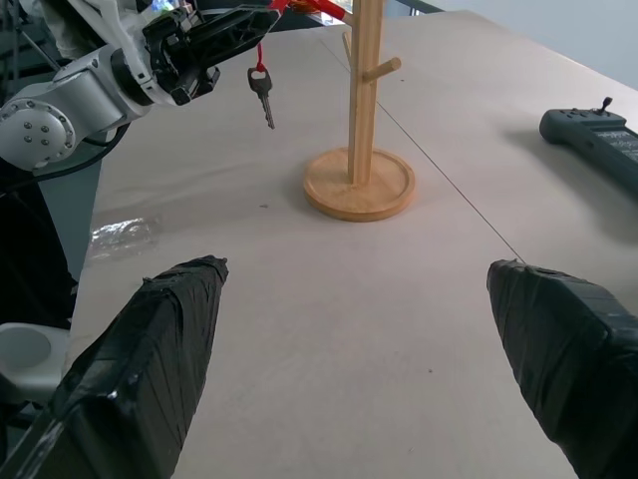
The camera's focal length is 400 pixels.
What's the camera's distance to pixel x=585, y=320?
I'd estimate 6.6 centimeters.
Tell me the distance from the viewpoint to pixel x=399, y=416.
Roughly 25.0 centimeters.
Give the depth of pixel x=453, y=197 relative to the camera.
It's 41.5 centimeters away.
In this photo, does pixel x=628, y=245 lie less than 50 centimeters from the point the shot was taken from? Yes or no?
Yes
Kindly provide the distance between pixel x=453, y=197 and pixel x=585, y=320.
I get 36.8 centimeters.
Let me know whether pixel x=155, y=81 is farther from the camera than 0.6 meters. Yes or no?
No
